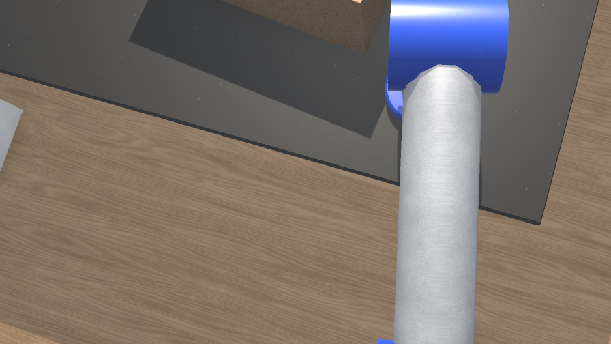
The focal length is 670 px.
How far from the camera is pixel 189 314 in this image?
207.4cm

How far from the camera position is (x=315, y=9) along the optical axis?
3.492ft

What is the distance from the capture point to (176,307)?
6.833ft

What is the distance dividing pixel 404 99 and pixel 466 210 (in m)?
0.126

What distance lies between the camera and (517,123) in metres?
1.126

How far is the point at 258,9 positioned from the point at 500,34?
0.650 meters

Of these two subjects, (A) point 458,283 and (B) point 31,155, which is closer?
(A) point 458,283

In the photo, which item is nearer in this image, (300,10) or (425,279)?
(425,279)

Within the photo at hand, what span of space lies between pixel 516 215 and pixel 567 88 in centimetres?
23.2

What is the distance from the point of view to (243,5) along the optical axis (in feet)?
3.934

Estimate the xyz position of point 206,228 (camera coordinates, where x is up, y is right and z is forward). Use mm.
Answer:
(-177, -310, 2114)

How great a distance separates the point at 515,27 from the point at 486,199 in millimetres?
303

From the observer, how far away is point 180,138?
2174 millimetres

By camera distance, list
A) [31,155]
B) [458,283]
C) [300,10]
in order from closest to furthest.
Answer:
1. [458,283]
2. [300,10]
3. [31,155]

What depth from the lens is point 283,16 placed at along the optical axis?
3.830ft

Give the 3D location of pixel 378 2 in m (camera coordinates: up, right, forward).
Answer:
(0.276, 0.120, 1.097)

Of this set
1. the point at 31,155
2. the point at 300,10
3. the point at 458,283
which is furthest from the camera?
the point at 31,155

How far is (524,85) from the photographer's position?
3.726ft

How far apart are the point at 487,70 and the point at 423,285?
0.683ft

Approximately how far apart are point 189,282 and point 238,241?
0.195 m

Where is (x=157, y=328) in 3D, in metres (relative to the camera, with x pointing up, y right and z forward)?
(-0.484, -0.458, 2.079)

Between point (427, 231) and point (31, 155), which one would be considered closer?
point (427, 231)

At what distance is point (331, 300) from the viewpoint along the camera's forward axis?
6.659ft
